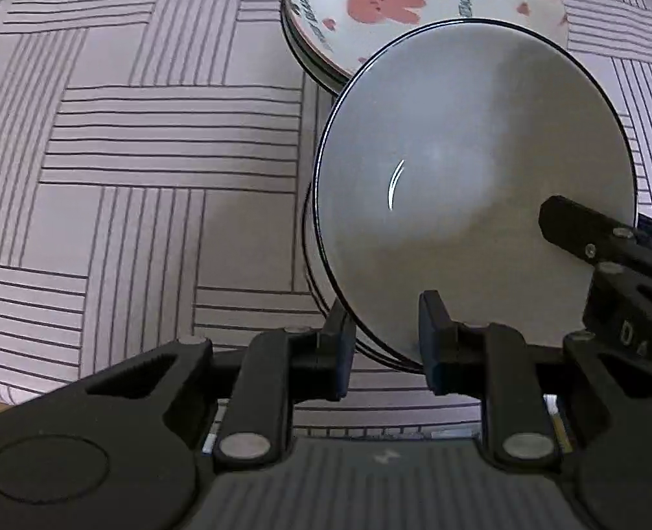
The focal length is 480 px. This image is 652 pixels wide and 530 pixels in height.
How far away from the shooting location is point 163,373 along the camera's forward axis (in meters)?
0.090

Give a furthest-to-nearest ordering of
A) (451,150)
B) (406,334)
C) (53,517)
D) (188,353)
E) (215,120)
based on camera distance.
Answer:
(215,120), (451,150), (406,334), (188,353), (53,517)

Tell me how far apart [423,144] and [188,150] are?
179mm

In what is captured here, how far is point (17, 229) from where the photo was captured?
28.0cm

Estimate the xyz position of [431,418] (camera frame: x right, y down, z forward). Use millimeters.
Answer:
(56, 87, 258)

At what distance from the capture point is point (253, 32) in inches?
12.72

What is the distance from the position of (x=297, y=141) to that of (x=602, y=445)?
26.9 centimetres

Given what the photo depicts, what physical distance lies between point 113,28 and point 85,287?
202mm

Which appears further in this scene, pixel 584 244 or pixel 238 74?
pixel 238 74

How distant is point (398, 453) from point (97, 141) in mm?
305

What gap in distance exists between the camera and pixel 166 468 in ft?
0.200

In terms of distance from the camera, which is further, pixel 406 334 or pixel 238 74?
pixel 238 74

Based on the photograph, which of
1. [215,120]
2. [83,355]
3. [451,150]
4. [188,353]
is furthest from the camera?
[215,120]

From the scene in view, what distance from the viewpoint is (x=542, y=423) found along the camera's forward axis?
0.216ft

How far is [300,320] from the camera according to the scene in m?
0.271

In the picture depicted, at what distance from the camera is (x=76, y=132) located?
0.299 meters

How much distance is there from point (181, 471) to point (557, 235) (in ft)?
0.511

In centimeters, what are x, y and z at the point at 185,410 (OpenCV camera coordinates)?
(-2.5, 2.6, 8.1)

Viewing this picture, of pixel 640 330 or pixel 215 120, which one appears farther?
pixel 215 120

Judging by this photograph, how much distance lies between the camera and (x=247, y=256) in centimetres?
28.0

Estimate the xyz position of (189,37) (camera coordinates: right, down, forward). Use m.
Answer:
(-0.105, -0.163, 0.321)

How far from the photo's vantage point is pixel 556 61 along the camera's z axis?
14.6 centimetres
